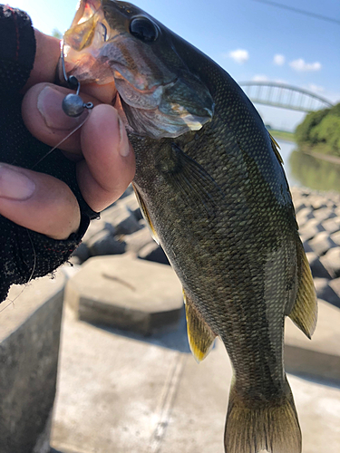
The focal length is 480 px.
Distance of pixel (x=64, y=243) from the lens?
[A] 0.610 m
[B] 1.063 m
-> A
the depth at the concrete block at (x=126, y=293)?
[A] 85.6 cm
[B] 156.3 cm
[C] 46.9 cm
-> B
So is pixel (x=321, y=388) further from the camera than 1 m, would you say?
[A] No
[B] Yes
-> B
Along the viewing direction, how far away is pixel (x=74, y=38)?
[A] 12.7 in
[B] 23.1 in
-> B
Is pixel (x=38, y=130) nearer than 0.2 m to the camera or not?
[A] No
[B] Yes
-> A
